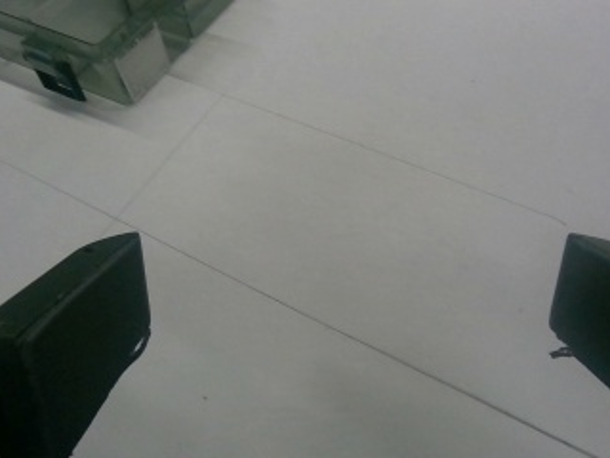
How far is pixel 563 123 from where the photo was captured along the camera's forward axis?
220 millimetres

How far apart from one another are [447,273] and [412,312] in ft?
0.08

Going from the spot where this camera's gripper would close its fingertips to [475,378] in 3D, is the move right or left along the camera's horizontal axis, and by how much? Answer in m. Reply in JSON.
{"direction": "right", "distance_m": 0.056}

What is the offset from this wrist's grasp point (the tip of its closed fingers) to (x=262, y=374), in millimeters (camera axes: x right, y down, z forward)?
(-26, 50, 49)

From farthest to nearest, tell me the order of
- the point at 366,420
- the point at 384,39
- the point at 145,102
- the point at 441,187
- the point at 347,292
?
the point at 384,39, the point at 145,102, the point at 441,187, the point at 347,292, the point at 366,420

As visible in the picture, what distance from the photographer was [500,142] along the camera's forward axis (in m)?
0.21

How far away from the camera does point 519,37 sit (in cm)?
25.4

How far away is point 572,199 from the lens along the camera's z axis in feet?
0.65

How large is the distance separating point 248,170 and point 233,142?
0.02 meters

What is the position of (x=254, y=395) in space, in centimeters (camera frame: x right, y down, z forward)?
(-1.9, 6.3, 15.8)

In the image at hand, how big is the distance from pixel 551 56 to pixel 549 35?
2.0cm

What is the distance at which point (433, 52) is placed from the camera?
24.9 centimetres

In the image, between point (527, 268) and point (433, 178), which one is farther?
point (433, 178)

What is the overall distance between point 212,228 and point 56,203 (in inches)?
3.13

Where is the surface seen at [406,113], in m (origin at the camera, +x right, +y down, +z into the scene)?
(0.056, -0.063, 0.226)

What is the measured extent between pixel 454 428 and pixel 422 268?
2.52 inches

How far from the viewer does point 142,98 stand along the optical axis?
235 mm

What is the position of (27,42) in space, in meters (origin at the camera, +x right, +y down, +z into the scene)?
(-0.140, -0.094, 0.208)

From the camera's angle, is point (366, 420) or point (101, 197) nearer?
point (366, 420)

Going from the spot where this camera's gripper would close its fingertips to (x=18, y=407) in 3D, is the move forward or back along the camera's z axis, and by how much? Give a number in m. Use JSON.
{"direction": "back", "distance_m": 0.054}

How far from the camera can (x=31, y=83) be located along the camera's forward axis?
244mm

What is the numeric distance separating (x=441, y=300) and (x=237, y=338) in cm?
8.6

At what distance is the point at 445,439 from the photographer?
14.9cm

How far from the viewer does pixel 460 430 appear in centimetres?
15.1

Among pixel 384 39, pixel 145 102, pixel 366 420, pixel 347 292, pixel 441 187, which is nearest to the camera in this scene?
pixel 366 420

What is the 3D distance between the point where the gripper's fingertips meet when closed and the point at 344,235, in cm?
7.8

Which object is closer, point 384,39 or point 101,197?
point 101,197
